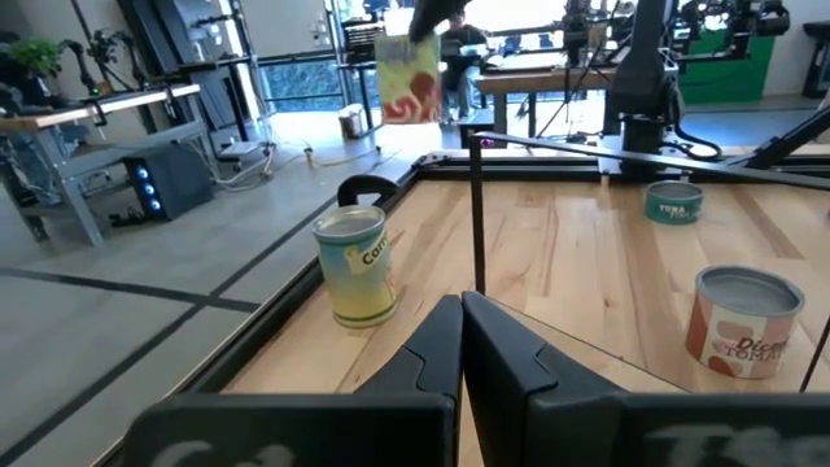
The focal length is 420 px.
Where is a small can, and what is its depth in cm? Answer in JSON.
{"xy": [350, 231], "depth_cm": 37.1}
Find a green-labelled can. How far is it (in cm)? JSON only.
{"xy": [672, 196], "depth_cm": 51.7}
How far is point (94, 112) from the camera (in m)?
2.798
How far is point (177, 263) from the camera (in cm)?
247.2
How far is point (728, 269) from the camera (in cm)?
32.8
